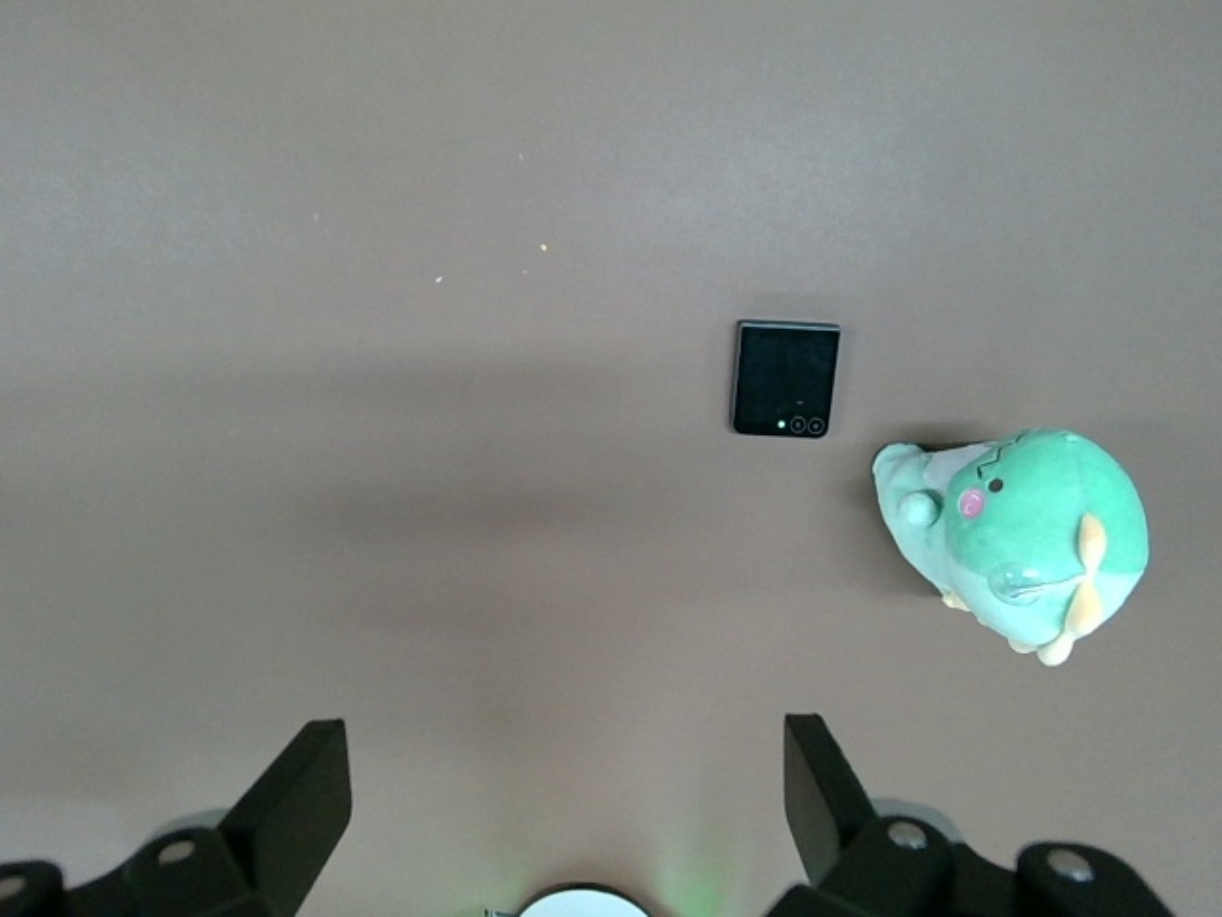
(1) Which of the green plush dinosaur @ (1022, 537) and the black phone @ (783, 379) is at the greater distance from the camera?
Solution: the black phone
